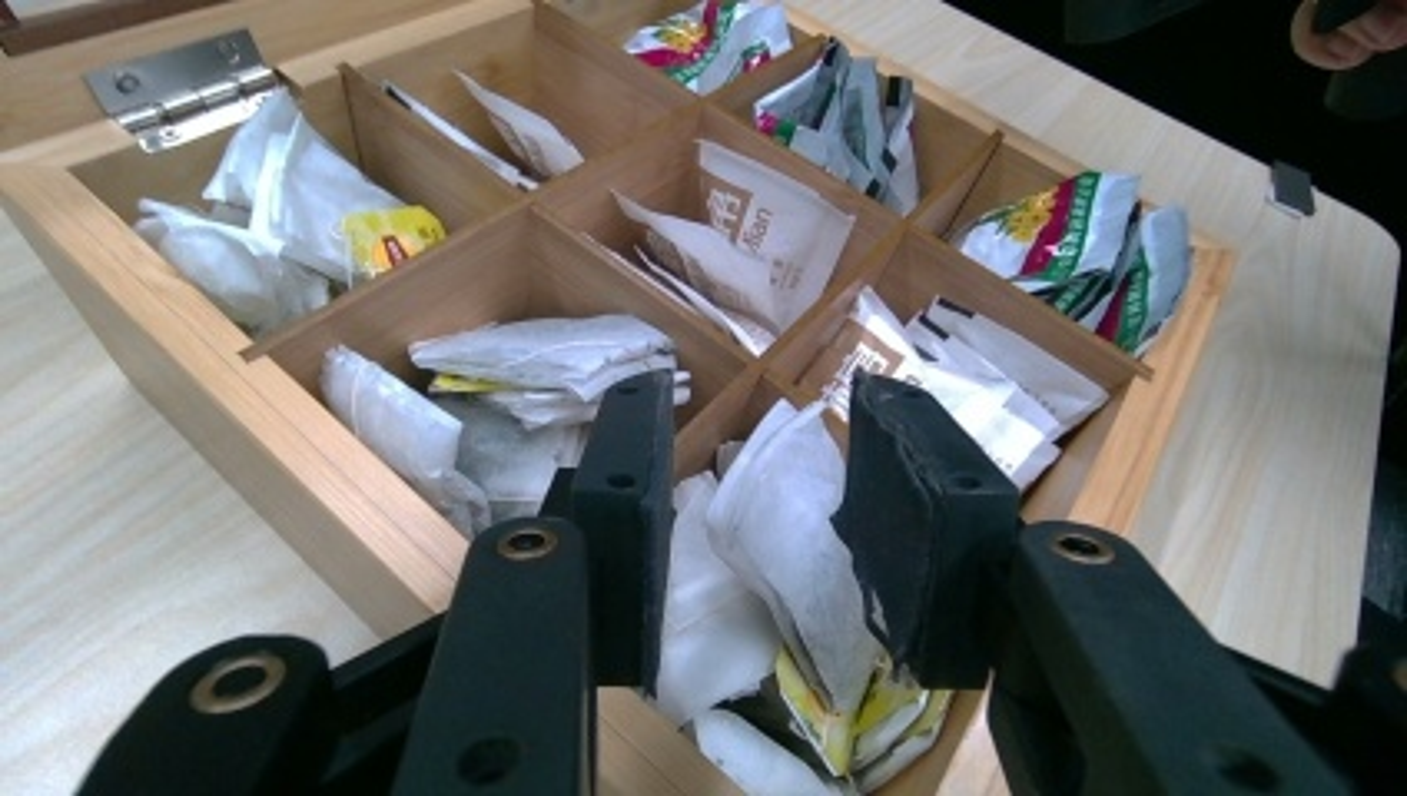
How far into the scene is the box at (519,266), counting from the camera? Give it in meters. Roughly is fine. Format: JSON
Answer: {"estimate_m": 0.18}
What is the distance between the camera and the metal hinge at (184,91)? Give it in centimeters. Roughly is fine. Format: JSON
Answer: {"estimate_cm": 17}
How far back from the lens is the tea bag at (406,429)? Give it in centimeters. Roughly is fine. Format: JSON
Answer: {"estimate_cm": 13}
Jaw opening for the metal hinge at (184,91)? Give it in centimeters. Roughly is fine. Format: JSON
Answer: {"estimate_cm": 2}
